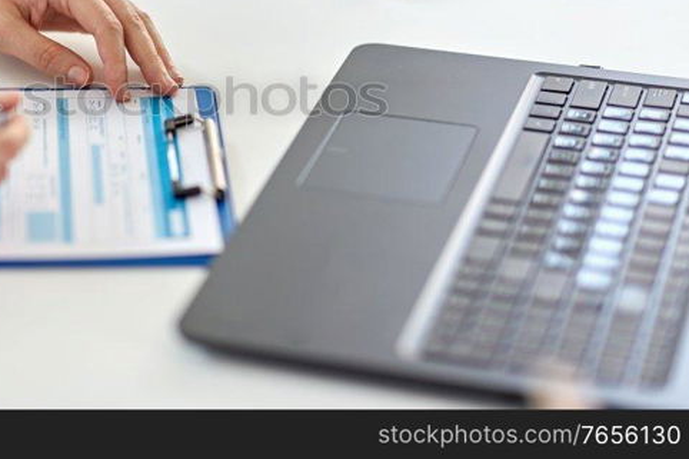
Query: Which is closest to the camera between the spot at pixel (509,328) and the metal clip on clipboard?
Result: the spot at pixel (509,328)
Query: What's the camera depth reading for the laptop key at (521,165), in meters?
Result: 1.32 metres
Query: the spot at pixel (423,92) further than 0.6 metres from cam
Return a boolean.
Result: true
